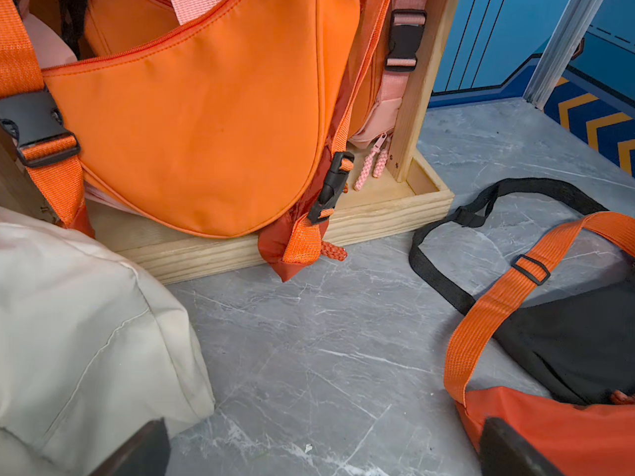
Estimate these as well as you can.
Query: Between point x=260, y=378 and point x=36, y=131, what's closest to the camera?
Result: point x=36, y=131
Query: Between point x=598, y=181 and point x=102, y=128, what's closest to the camera?
Result: point x=102, y=128
Query: Between point x=513, y=278 and point x=220, y=129, what's closest to the camera?
Result: point x=220, y=129
Query: If I'm looking through this camera, how far away is point x=210, y=256?
Result: about 15.7in
